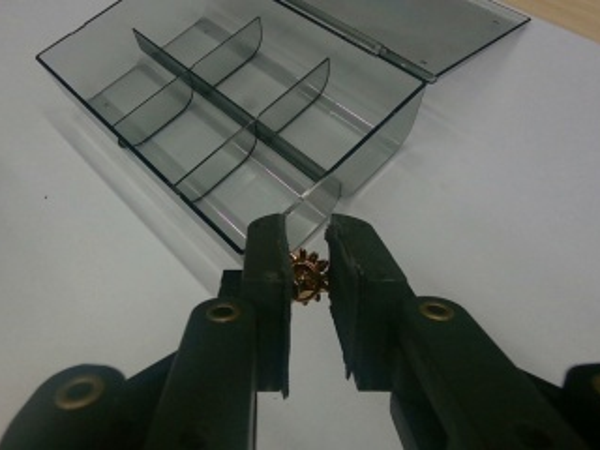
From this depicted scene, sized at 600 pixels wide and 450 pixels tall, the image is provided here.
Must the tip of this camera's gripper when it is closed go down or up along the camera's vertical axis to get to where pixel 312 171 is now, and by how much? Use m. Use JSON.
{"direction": "up", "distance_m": 0.036}

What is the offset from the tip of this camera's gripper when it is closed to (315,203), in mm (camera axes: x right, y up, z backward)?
(6, 16, -77)

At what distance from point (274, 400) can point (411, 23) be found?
9.68 inches

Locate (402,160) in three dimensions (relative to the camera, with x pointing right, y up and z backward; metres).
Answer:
(0.056, 0.036, -0.230)

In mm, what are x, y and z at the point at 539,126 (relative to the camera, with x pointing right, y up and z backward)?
(132, 55, -235)

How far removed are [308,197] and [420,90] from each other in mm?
76

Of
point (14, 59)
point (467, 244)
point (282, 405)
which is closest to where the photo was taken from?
point (282, 405)

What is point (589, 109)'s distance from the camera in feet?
0.78

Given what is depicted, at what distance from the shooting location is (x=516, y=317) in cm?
19.0

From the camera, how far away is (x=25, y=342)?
196mm

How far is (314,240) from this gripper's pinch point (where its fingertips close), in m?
0.10

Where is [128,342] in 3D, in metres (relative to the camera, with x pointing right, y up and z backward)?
(-0.084, -0.057, -0.194)

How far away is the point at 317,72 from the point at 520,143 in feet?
0.39

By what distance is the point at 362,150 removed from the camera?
0.19 meters

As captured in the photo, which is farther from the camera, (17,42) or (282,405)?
(17,42)

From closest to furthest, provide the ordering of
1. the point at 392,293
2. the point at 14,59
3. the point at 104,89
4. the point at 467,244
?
1. the point at 392,293
2. the point at 467,244
3. the point at 104,89
4. the point at 14,59

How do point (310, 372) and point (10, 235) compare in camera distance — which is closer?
point (310, 372)

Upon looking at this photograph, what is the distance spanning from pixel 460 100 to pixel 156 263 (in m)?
0.20

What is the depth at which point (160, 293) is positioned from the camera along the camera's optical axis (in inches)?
8.03

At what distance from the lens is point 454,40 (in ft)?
0.86

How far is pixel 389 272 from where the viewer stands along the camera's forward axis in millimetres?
79

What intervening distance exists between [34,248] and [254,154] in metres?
0.14

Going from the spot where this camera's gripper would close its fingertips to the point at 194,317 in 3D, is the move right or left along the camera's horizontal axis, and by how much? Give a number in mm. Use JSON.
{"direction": "left", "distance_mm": 19}

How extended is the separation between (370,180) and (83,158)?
6.92 inches

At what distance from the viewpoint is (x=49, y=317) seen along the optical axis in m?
0.20

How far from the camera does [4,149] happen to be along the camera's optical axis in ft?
0.83
